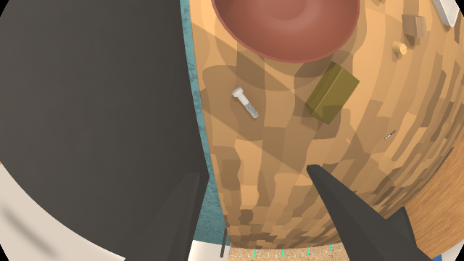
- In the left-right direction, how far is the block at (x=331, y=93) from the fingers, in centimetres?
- Right 11.6 centimetres
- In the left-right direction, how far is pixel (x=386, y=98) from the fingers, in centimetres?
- Right 26.4 centimetres
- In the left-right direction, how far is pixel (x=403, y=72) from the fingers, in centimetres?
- Right 28.9 centimetres
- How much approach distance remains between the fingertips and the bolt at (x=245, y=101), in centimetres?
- Approximately 15.7 centimetres
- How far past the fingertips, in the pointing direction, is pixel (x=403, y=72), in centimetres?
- Approximately 10.5 centimetres
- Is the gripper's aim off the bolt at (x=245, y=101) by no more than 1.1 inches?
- Yes
